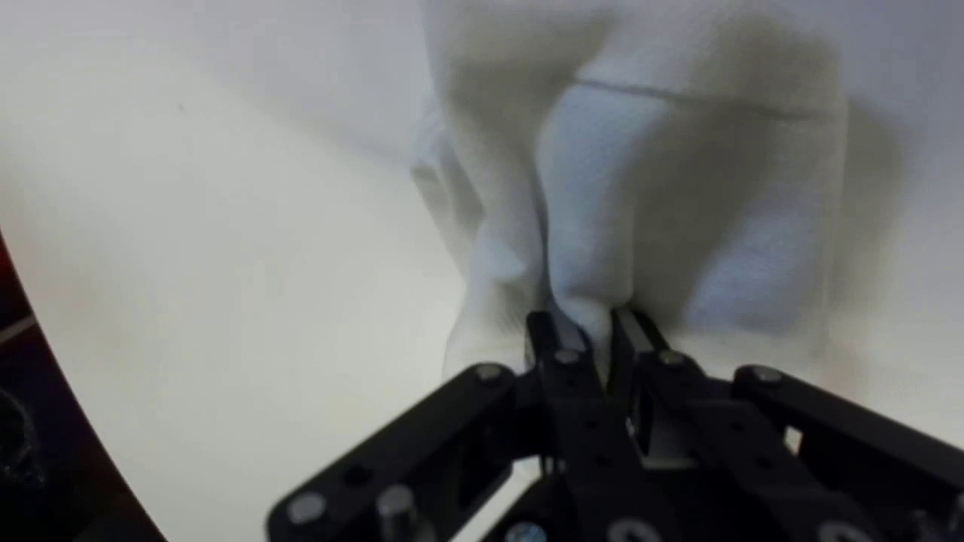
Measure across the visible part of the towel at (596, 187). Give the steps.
Actual size ≈ 12.3 cm
Endpoints: (419, 187), (840, 189)
Size in the image = √((840 − 419)² + (189 − 187)²) = 421 px
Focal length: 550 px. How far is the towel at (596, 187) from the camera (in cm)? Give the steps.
Depth = focal length × actual size ÷ size in the image = 550 × 12.3 ÷ 421 = 16.1 cm
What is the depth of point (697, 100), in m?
0.144
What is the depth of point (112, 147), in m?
0.204
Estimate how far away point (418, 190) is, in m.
0.181
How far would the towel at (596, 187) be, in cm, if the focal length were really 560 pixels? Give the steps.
Depth = focal length × actual size ÷ size in the image = 560 × 12.3 ÷ 421 = 16.4 cm
